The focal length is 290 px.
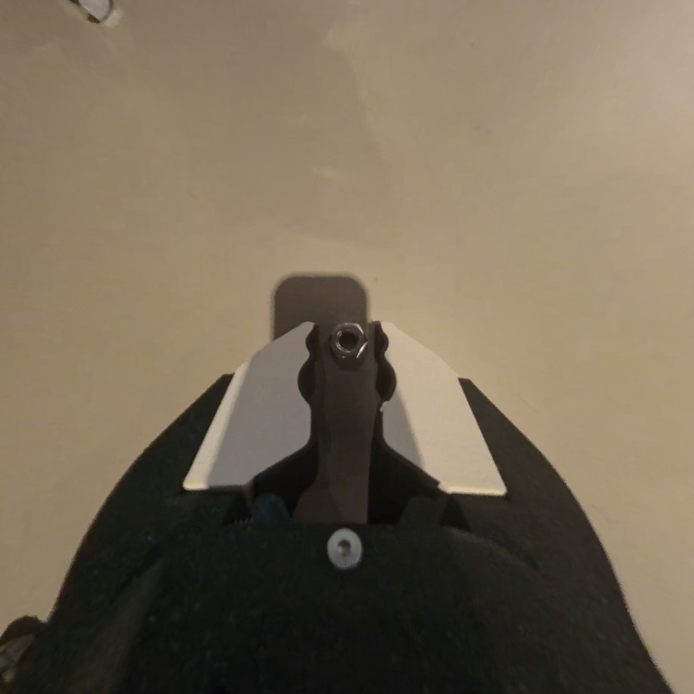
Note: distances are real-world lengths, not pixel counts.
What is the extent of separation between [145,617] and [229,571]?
11mm

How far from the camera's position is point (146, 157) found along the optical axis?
162 mm

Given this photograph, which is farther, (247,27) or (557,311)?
(247,27)

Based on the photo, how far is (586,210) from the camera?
15.0cm

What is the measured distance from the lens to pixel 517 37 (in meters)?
0.16

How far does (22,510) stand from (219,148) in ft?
0.69

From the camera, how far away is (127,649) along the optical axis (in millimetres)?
39

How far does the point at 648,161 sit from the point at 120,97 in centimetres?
29.1

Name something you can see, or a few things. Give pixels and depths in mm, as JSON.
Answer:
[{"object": "small steel hex nut", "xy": [347, 345], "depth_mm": 143}, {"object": "beige table", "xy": [488, 169], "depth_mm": 155}]

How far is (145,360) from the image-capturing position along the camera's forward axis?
149mm

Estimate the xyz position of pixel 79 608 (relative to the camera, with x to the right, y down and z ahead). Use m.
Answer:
(-0.041, 0.040, 0.045)

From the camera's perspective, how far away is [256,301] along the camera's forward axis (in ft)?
0.49

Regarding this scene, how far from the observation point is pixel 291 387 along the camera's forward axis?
0.09m

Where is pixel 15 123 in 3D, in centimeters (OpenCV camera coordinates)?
(-18.9, -12.8, 16.6)

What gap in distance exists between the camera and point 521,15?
16.4cm

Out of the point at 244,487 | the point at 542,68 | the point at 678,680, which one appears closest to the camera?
the point at 244,487

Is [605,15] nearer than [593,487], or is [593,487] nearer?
[593,487]

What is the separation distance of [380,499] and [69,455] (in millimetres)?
155
